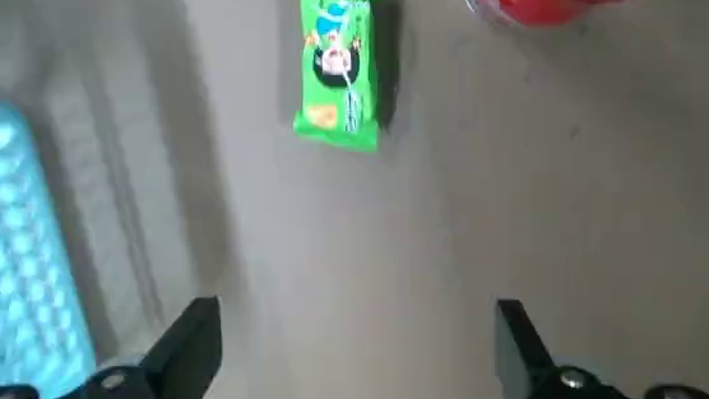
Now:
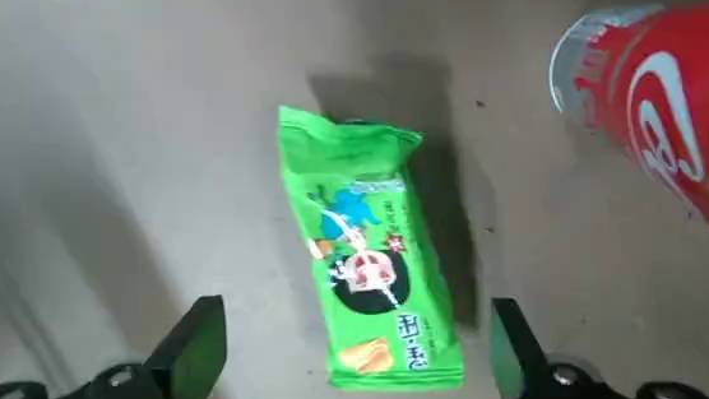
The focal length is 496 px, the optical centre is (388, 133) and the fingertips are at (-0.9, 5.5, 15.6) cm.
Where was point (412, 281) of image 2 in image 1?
[360, 70]
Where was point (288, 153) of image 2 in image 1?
out of view
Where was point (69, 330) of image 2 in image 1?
[118, 77]
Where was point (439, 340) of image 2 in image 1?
[366, 113]
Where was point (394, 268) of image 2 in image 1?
[352, 60]
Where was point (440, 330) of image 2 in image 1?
[368, 107]
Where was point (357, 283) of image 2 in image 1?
[328, 66]
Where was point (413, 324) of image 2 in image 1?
[354, 99]
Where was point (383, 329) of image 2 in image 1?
[336, 99]
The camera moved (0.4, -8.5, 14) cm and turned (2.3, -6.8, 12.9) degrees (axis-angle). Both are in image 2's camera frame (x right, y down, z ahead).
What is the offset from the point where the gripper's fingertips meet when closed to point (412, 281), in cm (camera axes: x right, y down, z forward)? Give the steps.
Same point in image 1: (360, 70)
Lens distortion: small
With the camera's turn undone = (360, 70) rotated by (-2.3, 6.8, -12.9) degrees = (407, 91)
Disparity in y = 91 - 281 = -190 px
Pixels from centre = 91 - 133 = -42 px
Depth = (focal length × move down - pixels from centre × move ahead) / disparity = (496 × (-8.5) - (-42) × 14) / (-190) = (-4216 - (-588)) / (-190) = -3628 / (-190) = 19.1 cm
Right of the camera = (x - centre x) × depth / focal length = (412 - 388) × 19.1 / 496 = 0.9 cm
Down from the camera = (y - centre y) × depth / focal length = (281 - 133) × 19.1 / 496 = 5.7 cm
Offset = (right, down, depth) - fingertips = (0.9, 5.7, 19.1) - (-0.9, 5.5, 15.6) = (1.8, 0.2, 3.5) cm
Between the fingers? no
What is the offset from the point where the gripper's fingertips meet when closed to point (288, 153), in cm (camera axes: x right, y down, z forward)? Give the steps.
Same point in image 1: out of view, so can't triangulate
Depth by eye ≈ 18.4 cm
Right of the camera = (x - centre x) × depth / focal length = (288 - 388) × 18.4 / 496 = -3.7 cm
Down from the camera = (y - centre y) × depth / focal length = (153 - 133) × 18.4 / 496 = 0.7 cm
Offset = (right, down, depth) - fingertips = (-3.7, 0.7, 18.4) - (-0.9, 5.5, 15.6) = (-2.8, -4.8, 2.8) cm
Between the fingers? no
